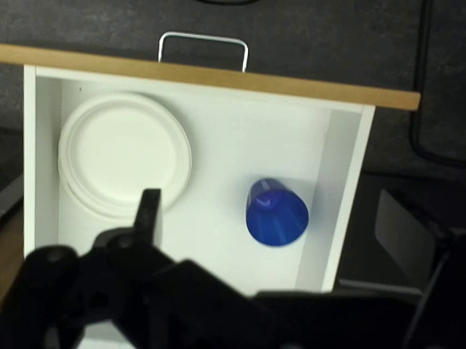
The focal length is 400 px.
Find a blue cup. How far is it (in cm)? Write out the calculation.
Location: (276, 208)
Edge pixels: (249, 196), (300, 235)
Size in the image = sqrt((300 - 249)^2 + (235 - 196)^2) = 64 px
True size ≈ 7.9 cm
Distance from the camera = focal length * true size / size in the image = 400 * 7.9 / 64 = 49.4 cm
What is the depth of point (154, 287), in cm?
9.2
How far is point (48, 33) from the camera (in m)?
1.238
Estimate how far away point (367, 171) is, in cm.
125.6
